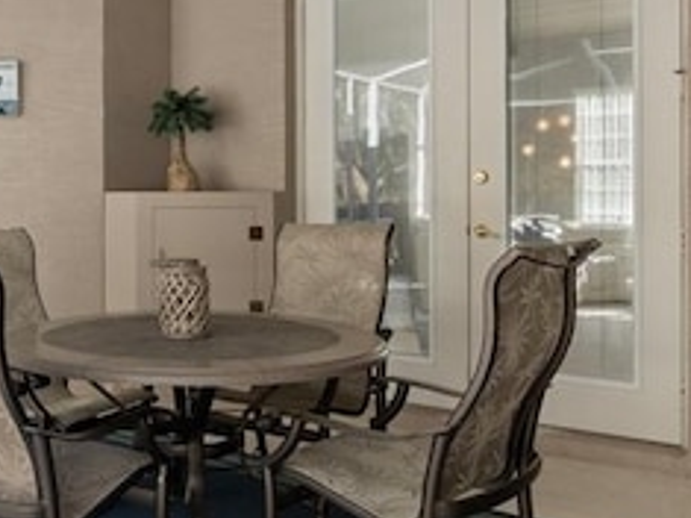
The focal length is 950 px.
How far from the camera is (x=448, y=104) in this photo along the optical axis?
468 centimetres

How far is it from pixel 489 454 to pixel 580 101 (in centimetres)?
239

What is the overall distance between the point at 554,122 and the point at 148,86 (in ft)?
6.86

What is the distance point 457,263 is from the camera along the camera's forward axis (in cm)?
469

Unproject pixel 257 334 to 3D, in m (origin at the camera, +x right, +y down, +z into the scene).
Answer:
(-0.29, 0.23, 2.97)

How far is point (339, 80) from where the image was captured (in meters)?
5.00

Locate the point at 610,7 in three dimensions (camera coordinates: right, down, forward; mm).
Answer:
(1085, -1080, 4337)

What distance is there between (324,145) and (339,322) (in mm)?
1895

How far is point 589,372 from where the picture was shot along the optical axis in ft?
14.6

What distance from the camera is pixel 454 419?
7.33ft

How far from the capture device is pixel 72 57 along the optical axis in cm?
477

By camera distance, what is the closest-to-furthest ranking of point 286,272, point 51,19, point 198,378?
point 198,378 < point 286,272 < point 51,19

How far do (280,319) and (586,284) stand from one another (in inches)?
67.3

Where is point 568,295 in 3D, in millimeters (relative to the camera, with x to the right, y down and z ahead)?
(542, 90, 2592)

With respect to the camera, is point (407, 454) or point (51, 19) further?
point (51, 19)

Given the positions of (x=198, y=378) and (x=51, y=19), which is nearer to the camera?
(x=198, y=378)

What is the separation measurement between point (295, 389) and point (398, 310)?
145 centimetres

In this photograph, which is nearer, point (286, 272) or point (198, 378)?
point (198, 378)

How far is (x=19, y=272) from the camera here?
357 cm

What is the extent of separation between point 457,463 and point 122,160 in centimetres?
315

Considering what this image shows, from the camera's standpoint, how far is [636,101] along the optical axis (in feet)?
14.1

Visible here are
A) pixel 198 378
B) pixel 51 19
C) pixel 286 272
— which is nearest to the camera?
pixel 198 378

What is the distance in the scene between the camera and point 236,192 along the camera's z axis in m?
4.87
